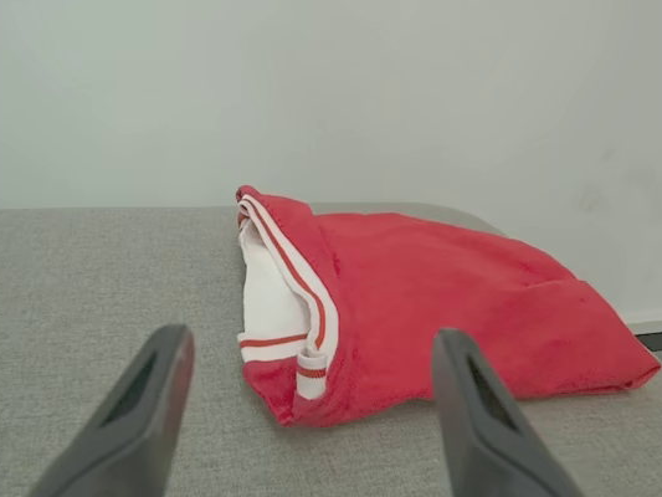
Find the real distance, not the image one, between the spot at x=499, y=288 and the spot at x=525, y=385. Tell me briefly.
roughly 6.1 centimeters
What's the z-distance of the spot at x=159, y=430 from the camera? Tell me briefly.
About 8.3 centimeters from the camera.
Find the distance between the spot at x=525, y=385 and the camera. Tell me briefly.
28.5 centimeters from the camera.
How much distance separates the camera from the spot at x=321, y=406? Answer in a sentence.
I'd say 23.4 centimeters.
Pick the nearer of the spot at x=499, y=288 and the spot at x=453, y=428. Answer in a sentence.
The closer one is the spot at x=453, y=428.
Which is closer to where the photo was taken from, the spot at x=414, y=387 or the spot at x=525, y=186? Tell me briefly.
The spot at x=414, y=387.
What is the direct line distance between the spot at x=453, y=428 and the spot at x=159, y=430? Tell me briefly.
Around 4.3 centimeters.
